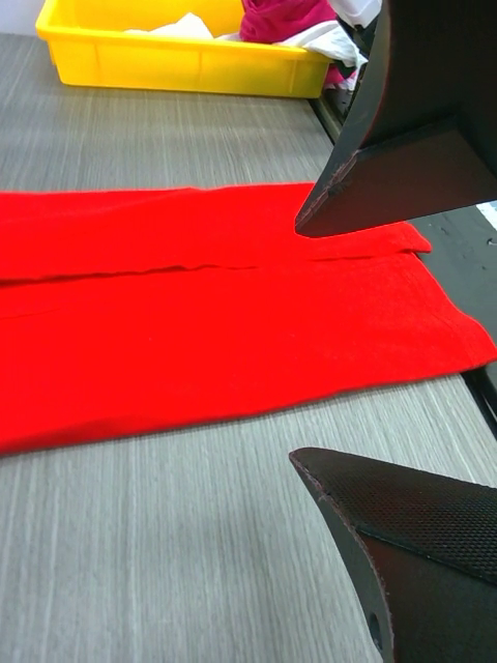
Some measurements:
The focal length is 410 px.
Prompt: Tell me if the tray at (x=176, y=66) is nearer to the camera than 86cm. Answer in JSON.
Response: {"value": true}

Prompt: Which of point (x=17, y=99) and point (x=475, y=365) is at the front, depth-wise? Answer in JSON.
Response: {"value": "point (x=475, y=365)"}

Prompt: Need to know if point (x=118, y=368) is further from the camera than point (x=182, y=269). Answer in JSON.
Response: {"value": false}

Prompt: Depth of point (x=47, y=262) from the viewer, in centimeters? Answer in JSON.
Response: {"value_cm": 29.5}

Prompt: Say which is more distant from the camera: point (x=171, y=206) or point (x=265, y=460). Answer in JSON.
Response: {"value": "point (x=171, y=206)"}

